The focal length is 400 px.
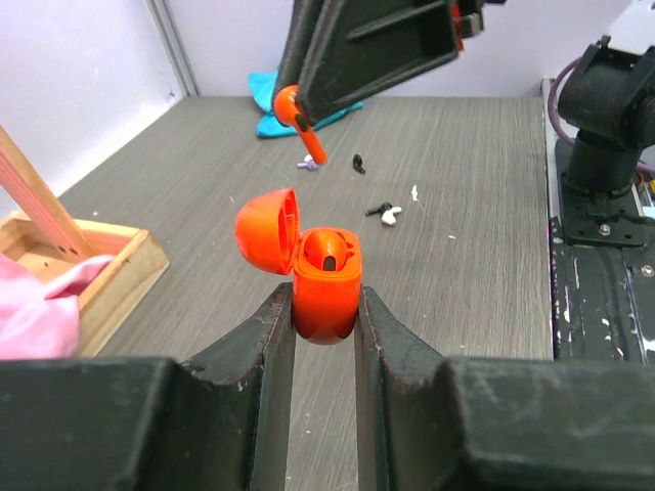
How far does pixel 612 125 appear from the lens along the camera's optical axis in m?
0.359

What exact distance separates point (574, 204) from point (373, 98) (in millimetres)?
409

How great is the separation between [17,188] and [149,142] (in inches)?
13.72

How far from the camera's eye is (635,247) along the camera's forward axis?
38.5 centimetres

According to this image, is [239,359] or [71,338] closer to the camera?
[239,359]

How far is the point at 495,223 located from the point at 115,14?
747 mm

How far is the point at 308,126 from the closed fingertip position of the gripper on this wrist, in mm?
65

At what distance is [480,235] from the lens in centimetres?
43.2

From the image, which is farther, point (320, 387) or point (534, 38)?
point (534, 38)

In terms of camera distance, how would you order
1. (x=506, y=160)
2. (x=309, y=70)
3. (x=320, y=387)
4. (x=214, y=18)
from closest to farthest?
(x=309, y=70)
(x=320, y=387)
(x=506, y=160)
(x=214, y=18)

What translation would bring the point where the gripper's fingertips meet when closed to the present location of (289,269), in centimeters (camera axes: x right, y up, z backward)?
(-0.9, 1.1, 3.2)

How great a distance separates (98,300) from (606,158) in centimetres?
52.4

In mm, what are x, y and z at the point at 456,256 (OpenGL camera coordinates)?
(134, -9, -416)

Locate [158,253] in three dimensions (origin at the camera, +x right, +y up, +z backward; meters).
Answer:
(-0.191, -0.006, -0.451)

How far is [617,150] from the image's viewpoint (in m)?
0.394

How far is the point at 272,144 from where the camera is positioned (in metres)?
0.650

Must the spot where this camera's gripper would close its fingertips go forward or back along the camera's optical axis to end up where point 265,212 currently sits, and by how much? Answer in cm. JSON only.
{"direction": "back", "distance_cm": 3.5}

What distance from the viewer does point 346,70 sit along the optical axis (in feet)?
0.520

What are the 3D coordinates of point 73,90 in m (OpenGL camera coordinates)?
(-0.424, 0.262, -0.662)

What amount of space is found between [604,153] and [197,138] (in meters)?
0.607

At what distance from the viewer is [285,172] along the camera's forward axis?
0.584 m

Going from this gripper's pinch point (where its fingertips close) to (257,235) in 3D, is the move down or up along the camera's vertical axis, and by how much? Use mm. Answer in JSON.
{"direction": "up", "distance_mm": 20}

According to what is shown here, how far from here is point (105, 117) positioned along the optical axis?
725 millimetres

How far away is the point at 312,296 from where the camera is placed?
0.373 feet

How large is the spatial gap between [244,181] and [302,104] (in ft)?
1.463

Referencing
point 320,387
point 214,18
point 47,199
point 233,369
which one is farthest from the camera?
point 214,18

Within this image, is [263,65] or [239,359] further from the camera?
[263,65]
